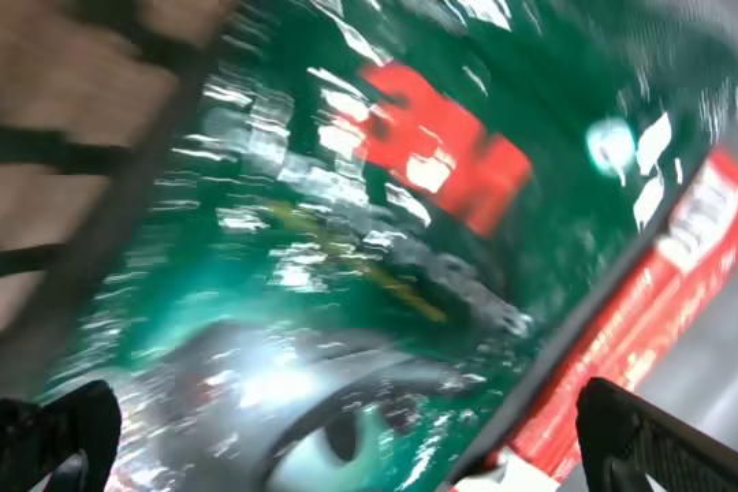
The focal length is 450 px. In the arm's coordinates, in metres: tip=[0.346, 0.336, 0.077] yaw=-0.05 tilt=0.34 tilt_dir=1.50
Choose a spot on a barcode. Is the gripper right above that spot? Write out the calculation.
Barcode: pixel (707, 211)
Going straight down, the gripper lands at: (345, 333)
Offset right in the picture ~ 0.119 m
Offset up in the picture ~ 0.042 m
Picture right, in the arm's axes = (cos(yaw), sin(yaw)) = (cos(-0.05), sin(-0.05)) = (0.999, -0.050)
Picture up, in the arm's axes = (-sin(yaw), cos(yaw)) = (0.050, 0.999)
Move = offset right * picture right + offset up * picture up = 0.119 * (0.999, -0.050) + 0.042 * (0.050, 0.999) = (0.121, 0.036) m
Goal = tip + move = (0.346, 0.336) + (0.121, 0.036) = (0.467, 0.372) m
Distance to move = sqrt(0.121**2 + 0.036**2) = 0.126 m
Lined up (within 0.02 m)? 0.126 >= 0.02, so no
